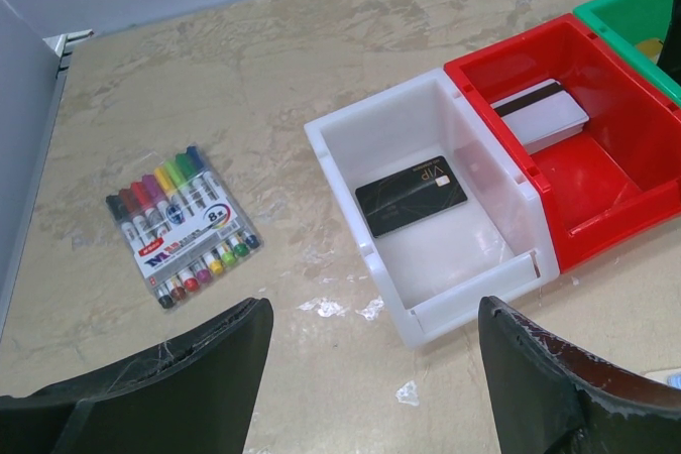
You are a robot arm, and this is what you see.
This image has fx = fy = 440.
Could a parallel gripper set to 0.057 m close around the marker pack at (186, 228)? Reply YES or NO. -> NO
Kindly provide the distance between the black card at (420, 191) and the white bin at (473, 253). (Unit: meters) -> approx 0.074 m
